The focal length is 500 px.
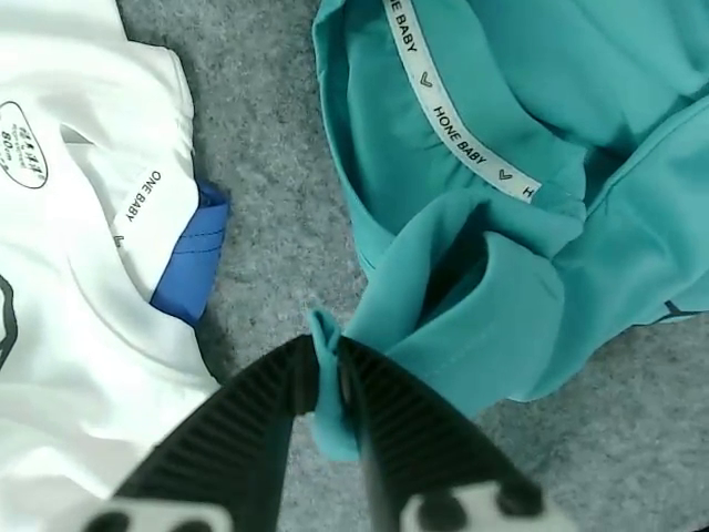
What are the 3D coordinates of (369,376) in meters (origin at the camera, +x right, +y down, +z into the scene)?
(0.004, 0.025, 0.113)

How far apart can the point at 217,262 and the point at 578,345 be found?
14.0 cm

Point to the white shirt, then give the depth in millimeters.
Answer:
[78, 222], 188 millimeters

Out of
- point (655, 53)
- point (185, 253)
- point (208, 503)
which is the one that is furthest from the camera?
point (185, 253)

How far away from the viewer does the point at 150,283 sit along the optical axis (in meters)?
0.200

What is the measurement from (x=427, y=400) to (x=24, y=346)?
172mm

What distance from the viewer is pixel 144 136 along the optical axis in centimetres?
17.8

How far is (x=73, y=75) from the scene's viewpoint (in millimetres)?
171

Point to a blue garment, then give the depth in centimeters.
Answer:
(189, 261), 19.7 centimeters

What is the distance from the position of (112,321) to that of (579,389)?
19.9 cm

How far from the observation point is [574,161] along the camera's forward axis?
0.173m

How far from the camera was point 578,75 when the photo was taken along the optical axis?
0.167 metres

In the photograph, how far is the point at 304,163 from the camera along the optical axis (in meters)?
0.196

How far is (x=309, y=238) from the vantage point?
20.6cm

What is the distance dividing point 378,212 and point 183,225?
0.246 feet

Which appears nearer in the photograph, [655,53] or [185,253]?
[655,53]

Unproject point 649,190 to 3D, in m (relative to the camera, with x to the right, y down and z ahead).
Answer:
(0.098, -0.026, 0.166)

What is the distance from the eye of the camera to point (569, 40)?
169mm

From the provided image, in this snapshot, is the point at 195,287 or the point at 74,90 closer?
the point at 74,90
